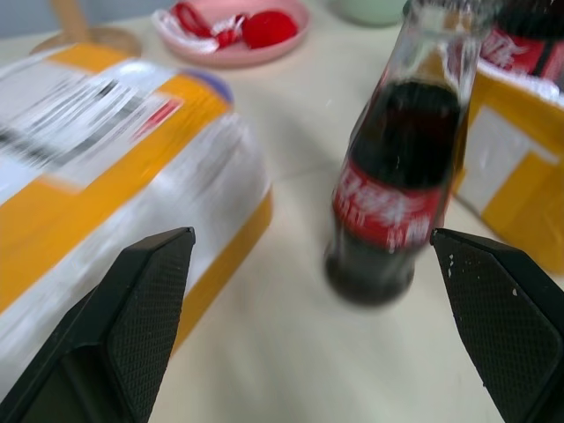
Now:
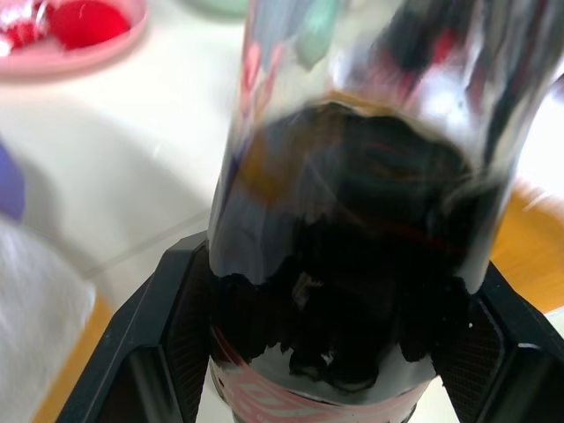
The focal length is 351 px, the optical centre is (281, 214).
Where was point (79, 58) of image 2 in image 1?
[260, 53]
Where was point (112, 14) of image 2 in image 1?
[287, 22]
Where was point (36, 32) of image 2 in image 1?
[234, 36]
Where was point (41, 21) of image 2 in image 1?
[238, 29]
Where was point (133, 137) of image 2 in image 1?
[291, 109]
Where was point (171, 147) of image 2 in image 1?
[318, 117]
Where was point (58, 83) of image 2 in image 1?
[244, 70]
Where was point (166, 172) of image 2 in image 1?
[313, 133]
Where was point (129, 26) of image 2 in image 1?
[296, 32]
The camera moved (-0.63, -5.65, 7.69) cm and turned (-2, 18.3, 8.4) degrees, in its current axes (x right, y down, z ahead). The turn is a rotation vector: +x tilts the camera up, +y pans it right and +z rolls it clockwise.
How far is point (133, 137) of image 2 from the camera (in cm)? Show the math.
Same point in image 1: (291, 109)
Lens distortion: small
Without the rotation = (291, 109) rotated by (2, -18.3, -8.4) degrees = (158, 98)
Disparity in y = 98 − 137 = -39 px
Pixels from centre = 98 − 214 = -116 px
Depth = (focal length × move down − pixels from centre × move ahead) / disparity = (351 × (-5.65) − (-116) × 7.69) / (-39) = (-1983.15 − (-892.04)) / (-39) = -1091.11 / (-39) = 28.0 cm
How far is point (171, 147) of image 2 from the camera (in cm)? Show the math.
Same point in image 1: (318, 117)
Lens distortion: small
Without the rotation = (318, 117) rotated by (2, -18.3, -8.4) degrees = (189, 105)
Disparity in y = 105 − 147 = -42 px
Pixels from centre = 105 − 214 = -109 px
Depth = (focal length × move down − pixels from centre × move ahead) / disparity = (351 × (-5.65) − (-109) × 7.69) / (-42) = (-1983.15 − (-838.21)) / (-42) = -1144.94 / (-42) = 27.3 cm
